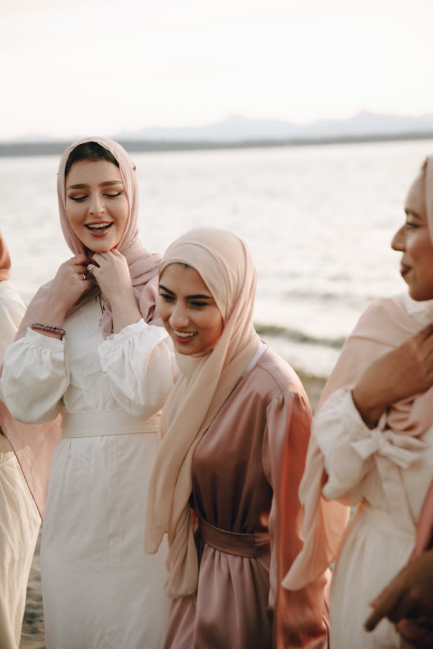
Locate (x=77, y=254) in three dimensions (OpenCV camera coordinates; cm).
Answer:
(-60, -30, 345)

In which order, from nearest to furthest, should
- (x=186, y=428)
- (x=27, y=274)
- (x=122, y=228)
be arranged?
(x=186, y=428) → (x=122, y=228) → (x=27, y=274)

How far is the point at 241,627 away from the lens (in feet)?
9.14

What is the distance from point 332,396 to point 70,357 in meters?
1.22

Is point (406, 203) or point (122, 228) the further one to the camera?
point (122, 228)

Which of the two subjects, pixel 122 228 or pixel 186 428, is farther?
pixel 122 228

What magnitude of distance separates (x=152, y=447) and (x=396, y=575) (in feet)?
4.13

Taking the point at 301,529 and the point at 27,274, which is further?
the point at 27,274

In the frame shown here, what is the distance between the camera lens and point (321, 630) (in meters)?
2.89

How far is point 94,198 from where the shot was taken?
3.27 meters

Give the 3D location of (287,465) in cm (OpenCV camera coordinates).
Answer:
(24, 47, 272)

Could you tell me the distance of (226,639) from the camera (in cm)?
281

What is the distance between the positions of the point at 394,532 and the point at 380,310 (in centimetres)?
69

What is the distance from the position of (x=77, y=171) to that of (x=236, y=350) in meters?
1.04

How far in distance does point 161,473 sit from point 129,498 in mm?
373

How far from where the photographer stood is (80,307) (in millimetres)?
3438

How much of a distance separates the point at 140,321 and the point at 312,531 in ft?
3.59

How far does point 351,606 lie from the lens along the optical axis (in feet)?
8.33

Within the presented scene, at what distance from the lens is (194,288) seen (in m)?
2.72

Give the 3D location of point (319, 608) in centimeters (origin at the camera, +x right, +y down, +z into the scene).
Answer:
(36, 100, 285)

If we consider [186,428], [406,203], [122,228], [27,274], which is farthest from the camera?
[27,274]

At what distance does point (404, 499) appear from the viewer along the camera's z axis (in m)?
2.42

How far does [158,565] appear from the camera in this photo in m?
3.20
